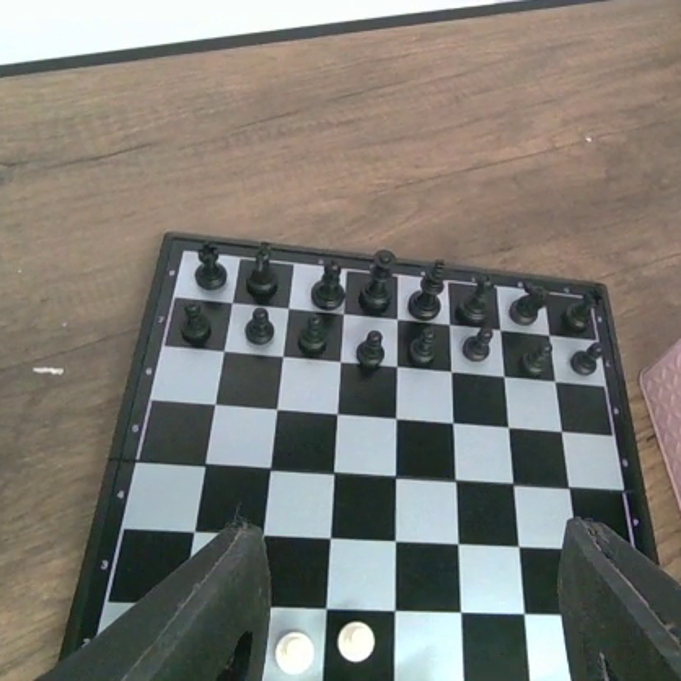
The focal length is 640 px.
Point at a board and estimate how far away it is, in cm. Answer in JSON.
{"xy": [373, 448], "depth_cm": 33.4}
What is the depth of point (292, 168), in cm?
44.8
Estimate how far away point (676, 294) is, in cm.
45.4
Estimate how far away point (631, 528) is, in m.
0.339
